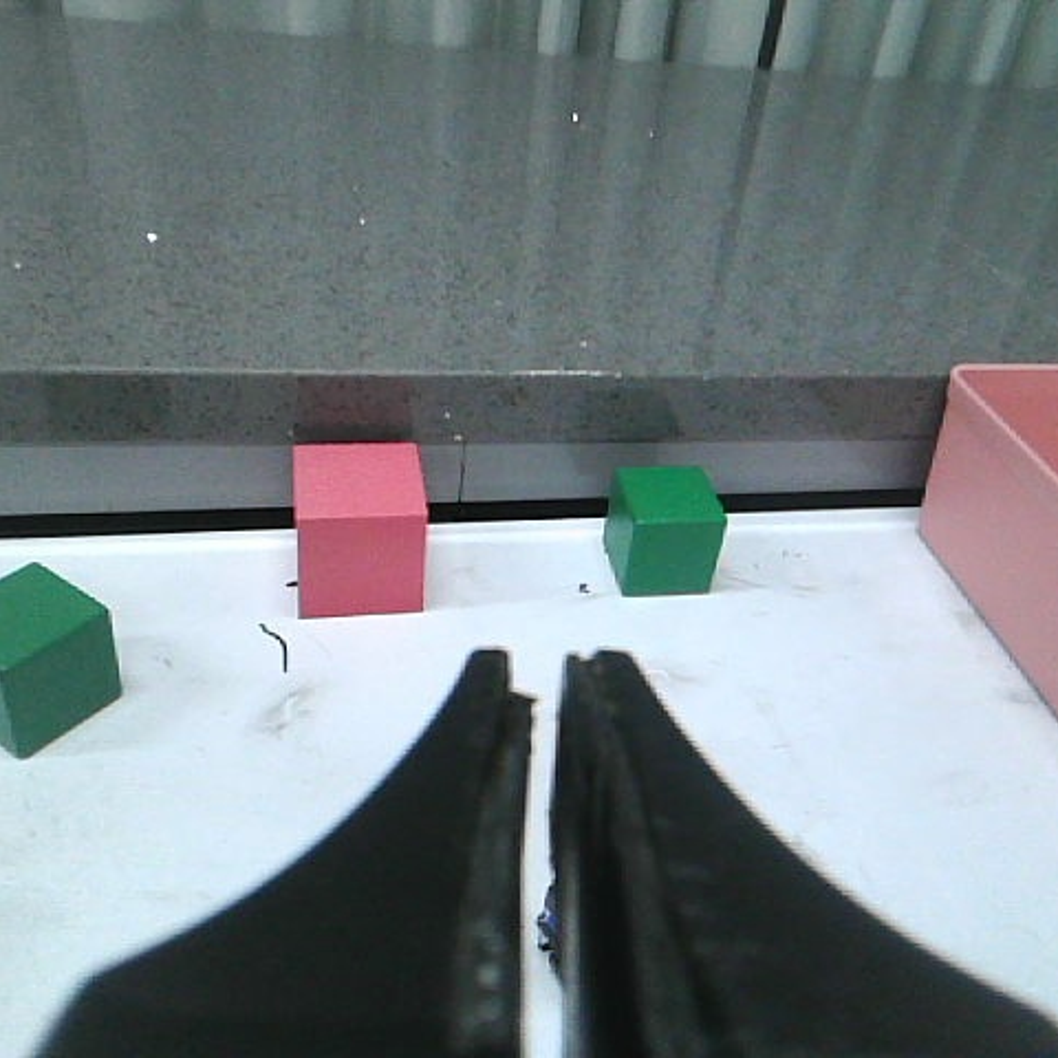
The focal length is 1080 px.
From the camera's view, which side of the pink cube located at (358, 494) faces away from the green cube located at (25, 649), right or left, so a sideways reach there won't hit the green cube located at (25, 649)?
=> Right
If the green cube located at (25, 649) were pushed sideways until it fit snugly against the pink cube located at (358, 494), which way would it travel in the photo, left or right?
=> Right
